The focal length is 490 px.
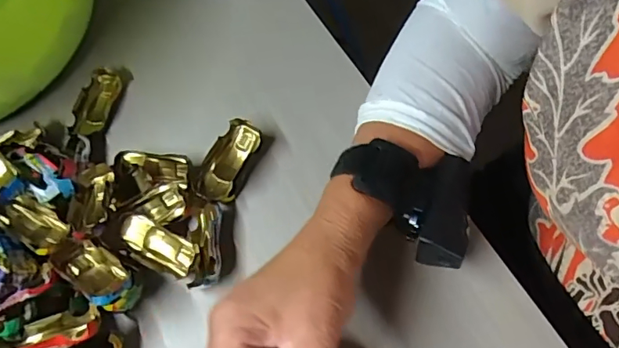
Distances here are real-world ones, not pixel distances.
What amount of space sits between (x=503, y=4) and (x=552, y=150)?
0.096 m

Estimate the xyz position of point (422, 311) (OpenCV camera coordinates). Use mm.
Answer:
(74, 90, 317)

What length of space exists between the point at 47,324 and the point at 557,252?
14.25 inches

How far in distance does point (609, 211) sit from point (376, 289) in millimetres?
150

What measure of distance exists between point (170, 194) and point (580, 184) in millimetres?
285

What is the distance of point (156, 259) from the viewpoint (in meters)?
0.376

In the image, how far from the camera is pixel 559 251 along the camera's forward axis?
35.5 centimetres

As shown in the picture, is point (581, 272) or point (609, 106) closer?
point (609, 106)

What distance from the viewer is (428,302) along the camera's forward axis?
318 millimetres

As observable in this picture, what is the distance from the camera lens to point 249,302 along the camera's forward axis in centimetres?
25.4

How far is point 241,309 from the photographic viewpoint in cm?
25.3

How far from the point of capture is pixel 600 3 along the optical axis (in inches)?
8.58

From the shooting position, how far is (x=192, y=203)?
0.383m

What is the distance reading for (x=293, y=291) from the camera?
0.250 meters

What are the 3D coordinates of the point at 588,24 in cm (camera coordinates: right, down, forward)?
(13.6, -7.3, 22.8)

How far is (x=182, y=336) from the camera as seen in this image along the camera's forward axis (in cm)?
35.5

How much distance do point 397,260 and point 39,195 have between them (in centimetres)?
26.5

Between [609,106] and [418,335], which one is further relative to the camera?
[418,335]

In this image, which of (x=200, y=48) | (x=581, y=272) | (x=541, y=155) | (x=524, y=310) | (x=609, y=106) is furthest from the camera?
(x=200, y=48)

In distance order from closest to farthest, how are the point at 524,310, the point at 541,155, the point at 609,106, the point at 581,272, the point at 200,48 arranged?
the point at 609,106
the point at 541,155
the point at 524,310
the point at 581,272
the point at 200,48

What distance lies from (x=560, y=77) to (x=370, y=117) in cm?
12.1

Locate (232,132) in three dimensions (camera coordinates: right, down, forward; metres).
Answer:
(-0.060, -0.033, 0.395)
